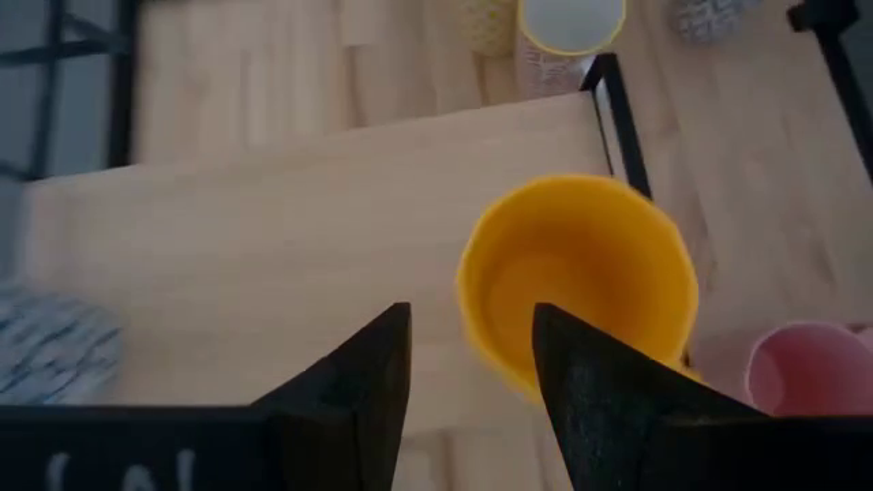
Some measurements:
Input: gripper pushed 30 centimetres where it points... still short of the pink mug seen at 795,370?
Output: Nope
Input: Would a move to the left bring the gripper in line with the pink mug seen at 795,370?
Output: Nope
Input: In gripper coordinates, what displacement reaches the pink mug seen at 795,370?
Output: Right: 25.5 centimetres, down: 13.9 centimetres, forward: 18.0 centimetres
